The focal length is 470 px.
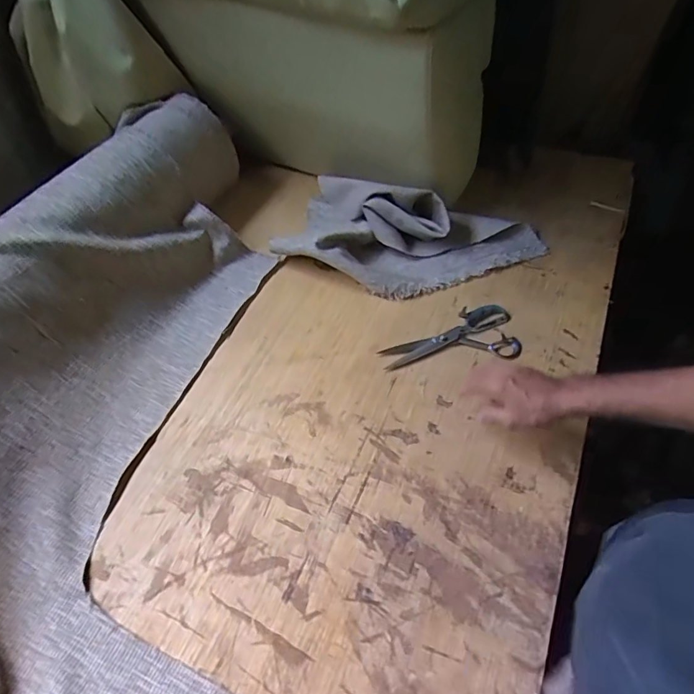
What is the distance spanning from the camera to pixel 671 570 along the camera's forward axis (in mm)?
351

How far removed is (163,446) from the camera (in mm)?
748

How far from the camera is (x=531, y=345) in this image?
31.86 inches

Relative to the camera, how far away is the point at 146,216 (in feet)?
2.883

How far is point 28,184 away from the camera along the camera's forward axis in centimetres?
110.0

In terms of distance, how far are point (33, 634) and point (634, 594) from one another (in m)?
0.692

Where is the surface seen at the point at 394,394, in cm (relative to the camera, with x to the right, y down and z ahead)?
(7.8, 7.9, 76.6)

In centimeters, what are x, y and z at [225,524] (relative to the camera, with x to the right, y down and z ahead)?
(-17.2, 25.2, 66.6)

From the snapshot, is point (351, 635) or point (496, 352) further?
point (496, 352)

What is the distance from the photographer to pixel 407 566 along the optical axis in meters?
0.615

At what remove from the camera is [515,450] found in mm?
696

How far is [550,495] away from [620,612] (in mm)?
277

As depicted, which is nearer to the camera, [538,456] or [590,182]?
[538,456]

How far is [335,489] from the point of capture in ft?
2.245

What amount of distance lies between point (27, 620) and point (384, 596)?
0.461 metres

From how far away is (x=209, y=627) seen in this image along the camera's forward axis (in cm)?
59.1

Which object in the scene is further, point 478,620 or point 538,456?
point 538,456

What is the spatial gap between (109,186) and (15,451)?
457 millimetres

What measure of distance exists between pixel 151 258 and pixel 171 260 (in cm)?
3.6

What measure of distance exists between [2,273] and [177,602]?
0.547 m

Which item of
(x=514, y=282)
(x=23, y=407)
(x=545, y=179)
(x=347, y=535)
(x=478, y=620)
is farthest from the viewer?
(x=545, y=179)

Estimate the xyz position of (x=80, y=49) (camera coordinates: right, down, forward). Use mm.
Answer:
(-500, -558, 905)

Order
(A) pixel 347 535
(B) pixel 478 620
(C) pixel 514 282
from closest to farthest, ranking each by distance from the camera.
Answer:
(B) pixel 478 620 → (A) pixel 347 535 → (C) pixel 514 282
